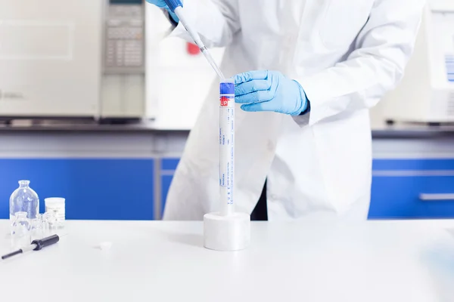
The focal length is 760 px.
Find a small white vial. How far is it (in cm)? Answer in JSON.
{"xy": [56, 209], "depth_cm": 139.0}
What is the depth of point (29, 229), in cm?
134.1
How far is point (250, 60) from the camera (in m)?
1.82
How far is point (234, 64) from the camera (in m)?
1.86
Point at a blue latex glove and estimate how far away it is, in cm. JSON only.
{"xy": [269, 93], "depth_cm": 147.1}
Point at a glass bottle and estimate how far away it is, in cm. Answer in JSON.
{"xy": [24, 201], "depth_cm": 139.4}
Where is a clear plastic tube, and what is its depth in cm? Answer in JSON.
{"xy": [227, 145], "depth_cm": 131.1}
